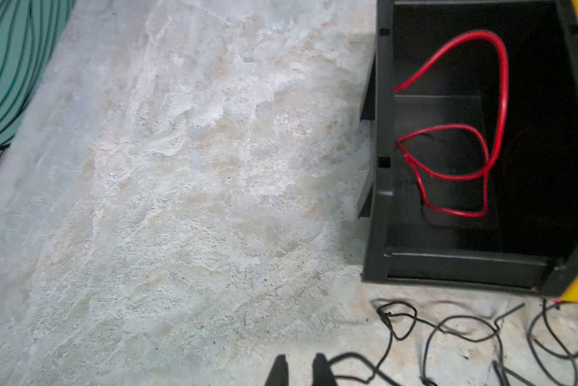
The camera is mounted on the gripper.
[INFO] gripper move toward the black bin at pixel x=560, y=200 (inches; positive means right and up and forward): +6.0, +1.4, +2.7
